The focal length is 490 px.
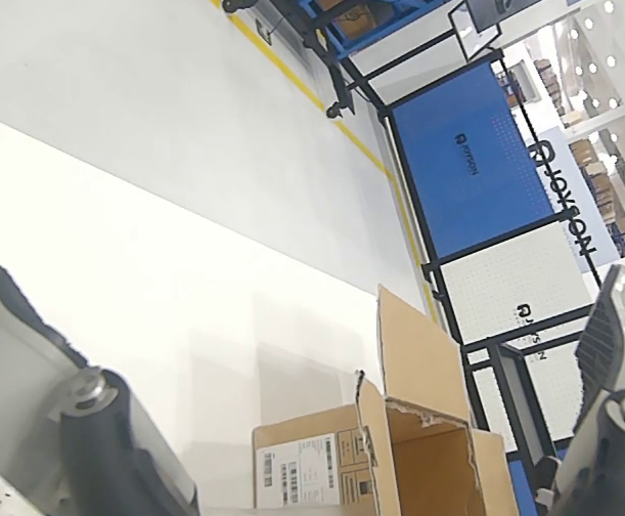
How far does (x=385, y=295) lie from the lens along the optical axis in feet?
1.762

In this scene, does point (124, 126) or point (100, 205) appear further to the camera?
point (124, 126)

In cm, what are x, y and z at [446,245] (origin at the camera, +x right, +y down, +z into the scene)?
(102.4, -9.7, 367.4)

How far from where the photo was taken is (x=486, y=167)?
11.991 feet

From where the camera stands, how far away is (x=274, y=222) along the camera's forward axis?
2.092 m

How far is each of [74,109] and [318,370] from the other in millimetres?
1116

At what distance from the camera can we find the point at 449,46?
12.205 feet

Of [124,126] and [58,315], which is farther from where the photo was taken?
[124,126]

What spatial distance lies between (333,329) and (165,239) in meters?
0.342

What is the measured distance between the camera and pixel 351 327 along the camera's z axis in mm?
850

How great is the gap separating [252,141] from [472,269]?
2058 millimetres

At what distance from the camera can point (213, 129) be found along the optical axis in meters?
1.959

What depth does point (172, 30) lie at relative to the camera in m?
1.959

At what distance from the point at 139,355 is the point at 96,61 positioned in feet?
4.490

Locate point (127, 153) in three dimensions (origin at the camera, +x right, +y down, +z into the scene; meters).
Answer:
(-0.548, -0.312, 1.515)

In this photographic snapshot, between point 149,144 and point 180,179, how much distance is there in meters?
0.144

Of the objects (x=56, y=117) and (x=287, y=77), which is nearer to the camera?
(x=56, y=117)

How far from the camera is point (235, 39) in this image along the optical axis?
2396 millimetres

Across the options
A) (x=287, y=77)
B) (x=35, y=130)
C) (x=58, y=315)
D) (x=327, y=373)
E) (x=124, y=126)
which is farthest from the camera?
(x=287, y=77)

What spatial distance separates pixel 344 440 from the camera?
0.466 metres

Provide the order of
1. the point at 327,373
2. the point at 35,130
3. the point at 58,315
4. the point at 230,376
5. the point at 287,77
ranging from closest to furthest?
the point at 58,315 → the point at 230,376 → the point at 327,373 → the point at 35,130 → the point at 287,77

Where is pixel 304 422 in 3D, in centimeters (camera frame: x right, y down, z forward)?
(-0.8, 16.6, 50.0)

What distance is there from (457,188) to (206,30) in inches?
89.89
